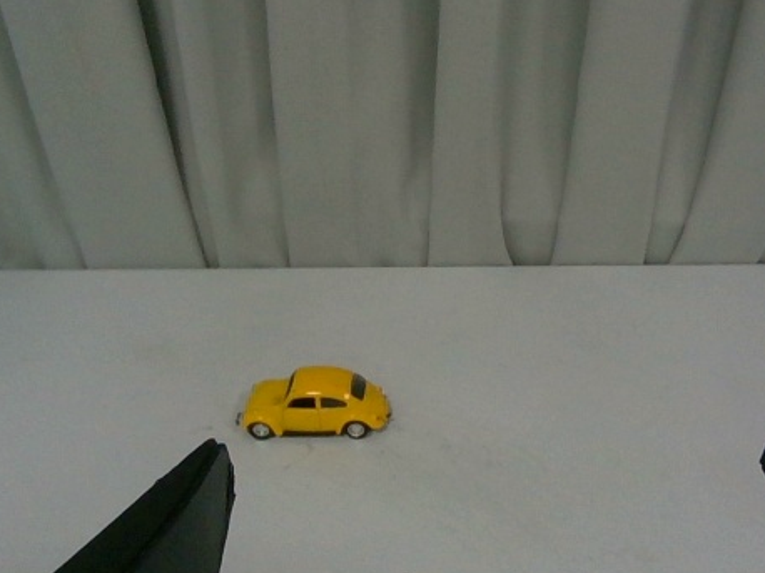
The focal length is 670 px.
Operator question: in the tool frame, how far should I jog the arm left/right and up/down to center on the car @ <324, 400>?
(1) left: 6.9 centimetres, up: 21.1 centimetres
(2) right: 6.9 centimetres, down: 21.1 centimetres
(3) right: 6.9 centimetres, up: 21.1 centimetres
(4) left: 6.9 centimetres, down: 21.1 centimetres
(4) left: 6.9 centimetres, down: 21.1 centimetres
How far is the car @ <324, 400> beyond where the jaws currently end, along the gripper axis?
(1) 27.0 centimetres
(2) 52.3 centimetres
(1) 27.0 centimetres
